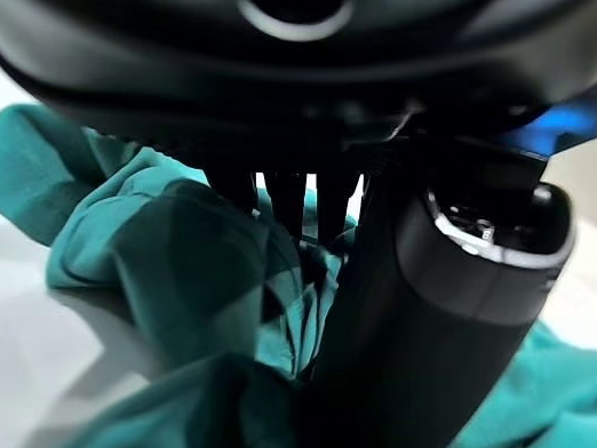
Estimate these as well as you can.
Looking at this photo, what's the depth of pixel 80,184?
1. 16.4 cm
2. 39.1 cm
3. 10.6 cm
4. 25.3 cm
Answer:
1. 16.4 cm
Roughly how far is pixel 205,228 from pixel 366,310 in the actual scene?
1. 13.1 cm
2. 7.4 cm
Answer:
2. 7.4 cm
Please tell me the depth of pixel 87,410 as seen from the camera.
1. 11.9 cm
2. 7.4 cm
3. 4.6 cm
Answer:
1. 11.9 cm
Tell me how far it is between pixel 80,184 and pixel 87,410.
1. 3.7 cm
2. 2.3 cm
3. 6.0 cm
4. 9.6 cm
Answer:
4. 9.6 cm
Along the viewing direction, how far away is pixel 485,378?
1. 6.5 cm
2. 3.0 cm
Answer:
1. 6.5 cm
